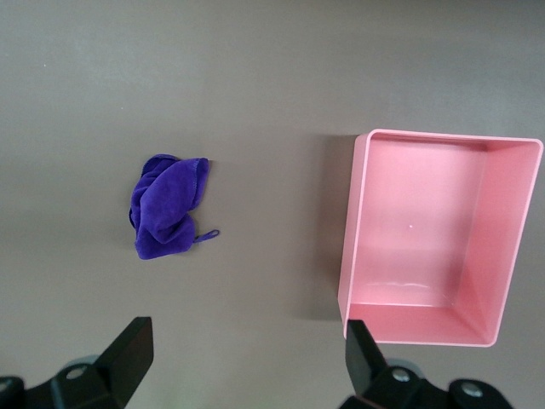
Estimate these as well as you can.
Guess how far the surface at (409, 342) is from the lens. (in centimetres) 50.1 cm
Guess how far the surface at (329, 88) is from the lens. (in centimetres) 51.5 cm
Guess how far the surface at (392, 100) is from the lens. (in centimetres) 52.0 cm
